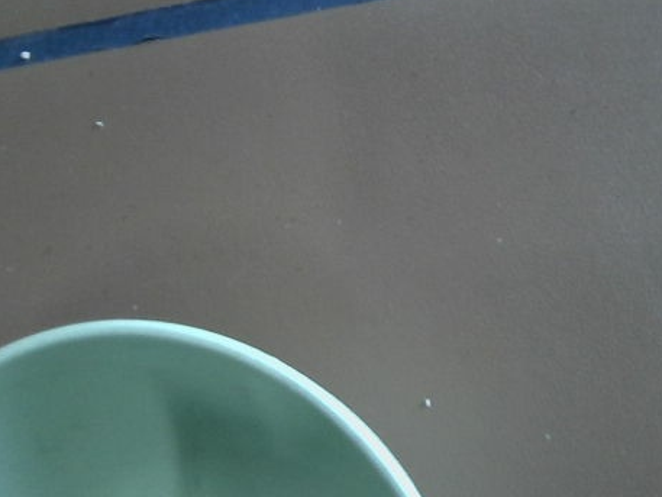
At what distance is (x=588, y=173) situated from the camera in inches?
6.61

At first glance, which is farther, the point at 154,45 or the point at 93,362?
the point at 154,45

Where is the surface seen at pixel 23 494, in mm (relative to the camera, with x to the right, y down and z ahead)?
(-74, 59, 164)

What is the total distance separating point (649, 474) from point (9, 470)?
0.151 meters

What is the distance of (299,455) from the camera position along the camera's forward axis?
0.165 m

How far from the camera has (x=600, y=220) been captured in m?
0.166

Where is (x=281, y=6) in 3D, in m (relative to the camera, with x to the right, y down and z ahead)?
(-0.014, -0.069, 0.195)

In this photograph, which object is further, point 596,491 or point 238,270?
point 238,270

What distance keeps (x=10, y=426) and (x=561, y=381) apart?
0.129m

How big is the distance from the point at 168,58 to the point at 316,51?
0.045 m

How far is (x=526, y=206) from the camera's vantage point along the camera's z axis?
171 mm

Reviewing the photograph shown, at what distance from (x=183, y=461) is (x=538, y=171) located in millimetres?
118

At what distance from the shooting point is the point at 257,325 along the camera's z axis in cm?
18.5

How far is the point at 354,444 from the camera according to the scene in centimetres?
14.3

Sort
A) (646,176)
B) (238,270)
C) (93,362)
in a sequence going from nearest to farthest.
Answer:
(93,362) < (646,176) < (238,270)

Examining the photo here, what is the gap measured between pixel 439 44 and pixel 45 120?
4.75 inches

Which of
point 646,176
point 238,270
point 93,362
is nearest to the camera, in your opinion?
point 93,362

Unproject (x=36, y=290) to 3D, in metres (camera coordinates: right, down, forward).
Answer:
(-0.087, 0.013, 0.203)

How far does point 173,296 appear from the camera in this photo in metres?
0.192

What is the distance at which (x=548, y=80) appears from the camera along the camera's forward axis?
173mm

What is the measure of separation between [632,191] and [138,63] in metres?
0.145

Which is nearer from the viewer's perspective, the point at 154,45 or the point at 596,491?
the point at 596,491

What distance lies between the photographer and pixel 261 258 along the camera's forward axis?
0.614 feet
